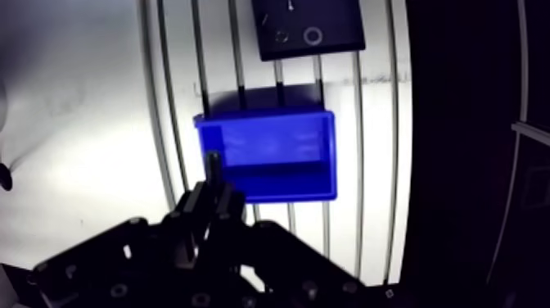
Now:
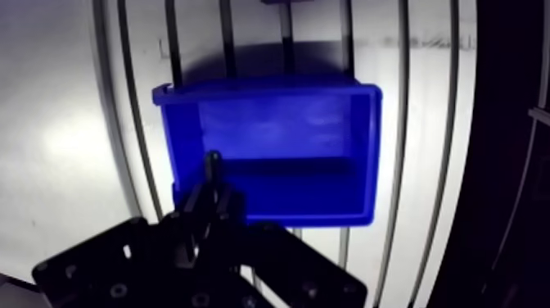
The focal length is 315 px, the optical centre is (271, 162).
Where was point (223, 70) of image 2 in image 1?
[237, 104]
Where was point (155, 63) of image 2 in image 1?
[190, 100]
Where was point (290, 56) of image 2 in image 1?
[281, 94]
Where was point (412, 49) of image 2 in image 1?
[363, 85]
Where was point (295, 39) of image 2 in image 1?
[284, 83]
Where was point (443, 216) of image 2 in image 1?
[399, 203]
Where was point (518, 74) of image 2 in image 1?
[499, 91]
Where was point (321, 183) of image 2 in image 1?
[304, 177]
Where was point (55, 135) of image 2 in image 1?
[111, 149]
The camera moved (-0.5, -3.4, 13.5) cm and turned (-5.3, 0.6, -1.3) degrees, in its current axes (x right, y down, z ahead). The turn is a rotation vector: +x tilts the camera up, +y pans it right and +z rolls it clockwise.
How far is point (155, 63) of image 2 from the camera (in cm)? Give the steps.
Same point in image 1: (190, 100)
Lens distortion: too large to triangulate
Estimated depth ~ 26.2 cm
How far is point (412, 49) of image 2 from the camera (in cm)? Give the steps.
Same point in image 1: (363, 85)
Lens distortion: too large to triangulate
Estimated depth ~ 23.6 cm
